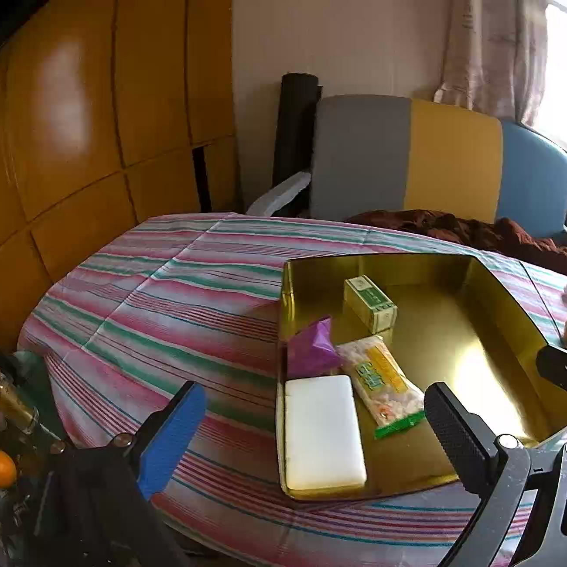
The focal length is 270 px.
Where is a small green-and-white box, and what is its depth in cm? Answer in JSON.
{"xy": [370, 303], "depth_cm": 29.5}
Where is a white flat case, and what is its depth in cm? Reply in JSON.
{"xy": [322, 430], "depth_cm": 19.0}
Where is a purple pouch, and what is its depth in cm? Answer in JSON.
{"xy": [314, 349], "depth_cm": 24.0}
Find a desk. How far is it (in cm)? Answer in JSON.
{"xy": [185, 305], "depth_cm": 34.6}
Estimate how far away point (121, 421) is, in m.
0.203
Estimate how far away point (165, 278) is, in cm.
40.2
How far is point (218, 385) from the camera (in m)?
0.249
